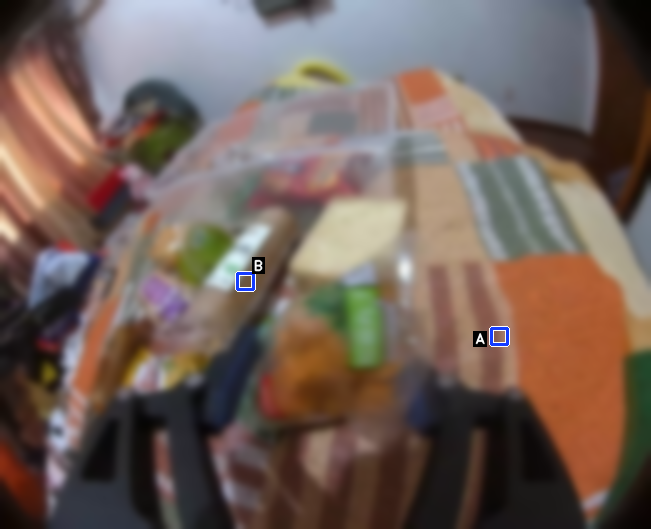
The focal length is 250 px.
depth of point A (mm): 99
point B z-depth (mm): 147
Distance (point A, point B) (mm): 145
